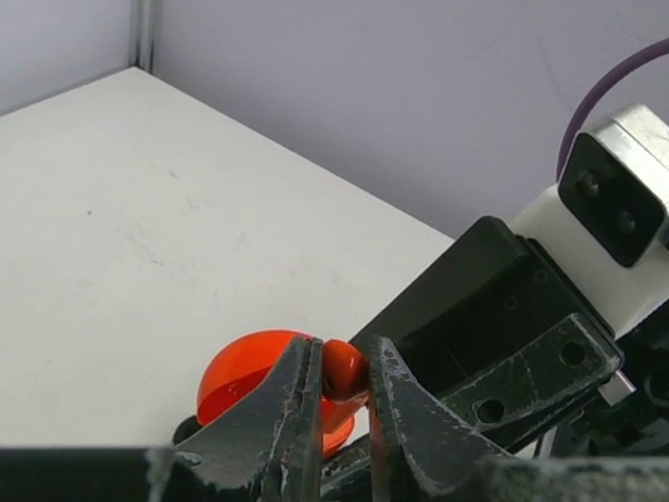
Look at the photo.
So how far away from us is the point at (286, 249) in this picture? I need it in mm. 662
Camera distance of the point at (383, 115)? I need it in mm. 770
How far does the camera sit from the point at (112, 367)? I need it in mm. 494
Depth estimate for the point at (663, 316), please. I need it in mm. 255
